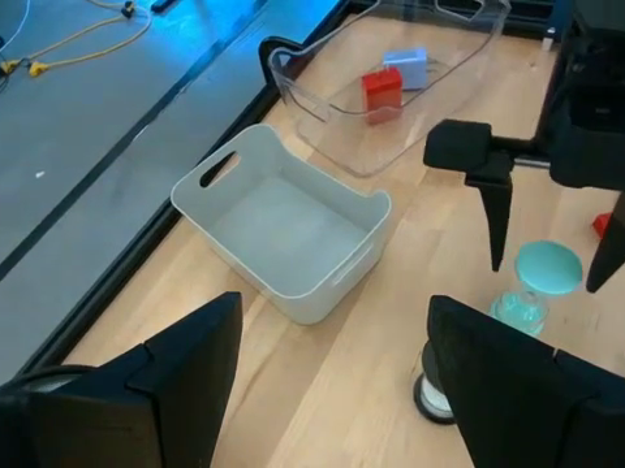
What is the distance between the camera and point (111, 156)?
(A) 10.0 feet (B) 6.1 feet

B

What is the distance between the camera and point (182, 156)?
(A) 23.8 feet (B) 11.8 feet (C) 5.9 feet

C

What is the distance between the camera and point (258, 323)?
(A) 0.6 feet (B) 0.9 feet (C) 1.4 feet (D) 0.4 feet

C

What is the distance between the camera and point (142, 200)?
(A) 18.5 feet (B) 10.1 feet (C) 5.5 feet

C

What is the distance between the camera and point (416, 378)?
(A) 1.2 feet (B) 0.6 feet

A

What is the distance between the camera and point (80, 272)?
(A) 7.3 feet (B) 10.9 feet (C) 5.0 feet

C

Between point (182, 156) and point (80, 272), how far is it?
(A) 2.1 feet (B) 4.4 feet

A

